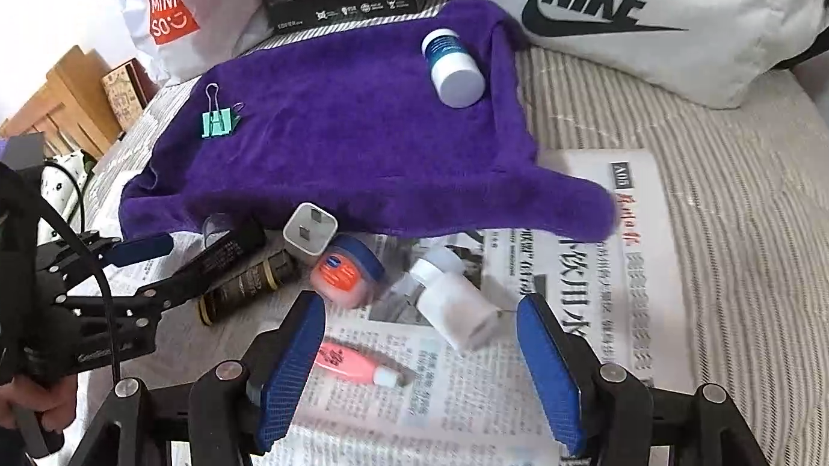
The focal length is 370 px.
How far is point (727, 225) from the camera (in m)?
0.179
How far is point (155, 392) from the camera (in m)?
0.064
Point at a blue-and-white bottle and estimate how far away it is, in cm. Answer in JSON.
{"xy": [452, 68], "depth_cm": 25.6}
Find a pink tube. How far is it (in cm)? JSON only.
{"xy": [353, 363], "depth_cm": 17.1}
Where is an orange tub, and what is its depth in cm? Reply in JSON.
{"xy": [345, 275], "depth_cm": 19.4}
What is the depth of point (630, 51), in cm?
25.1
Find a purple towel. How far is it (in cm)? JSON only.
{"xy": [353, 137], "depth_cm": 28.2}
